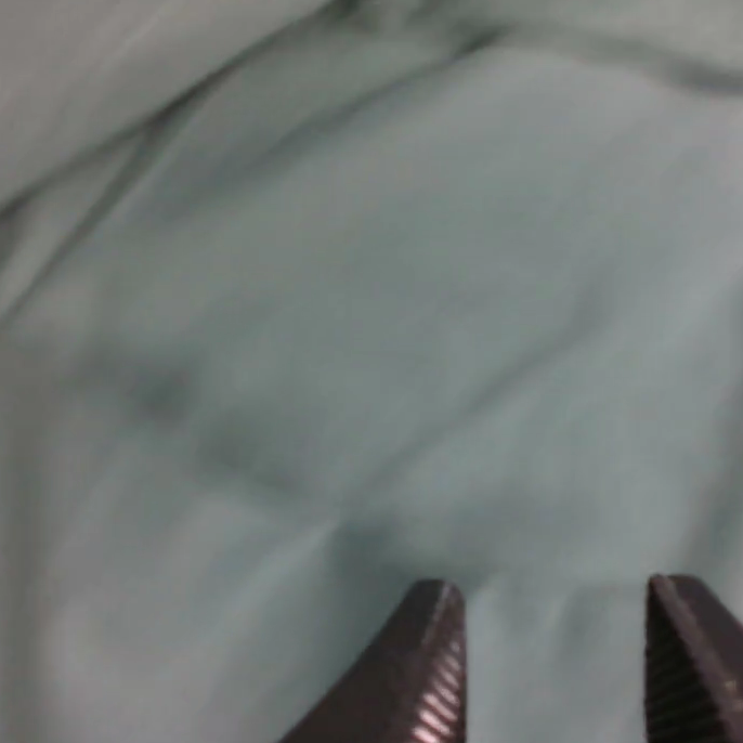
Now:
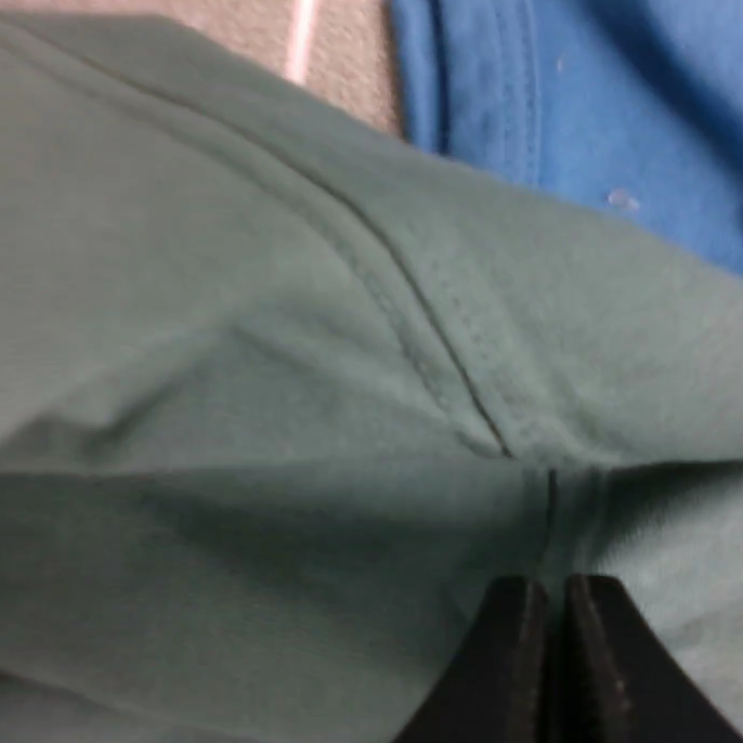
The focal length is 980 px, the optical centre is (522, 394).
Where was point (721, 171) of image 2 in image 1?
out of view
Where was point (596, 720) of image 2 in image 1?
on the gripper
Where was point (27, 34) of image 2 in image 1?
out of view
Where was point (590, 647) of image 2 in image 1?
on the gripper
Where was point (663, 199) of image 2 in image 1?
out of view
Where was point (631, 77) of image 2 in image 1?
out of view
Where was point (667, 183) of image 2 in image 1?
out of view
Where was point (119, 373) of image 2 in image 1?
out of view
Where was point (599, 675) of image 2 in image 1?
on the gripper
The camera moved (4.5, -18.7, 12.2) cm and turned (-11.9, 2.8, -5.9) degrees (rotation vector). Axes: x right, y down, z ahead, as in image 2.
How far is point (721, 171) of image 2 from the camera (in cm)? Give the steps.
Same point in image 1: out of view, so can't triangulate
Depth ≈ 14.3 cm
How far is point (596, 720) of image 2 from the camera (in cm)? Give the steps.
Same point in image 1: it moves with the camera, so can't triangulate
Depth ≈ 8.6 cm
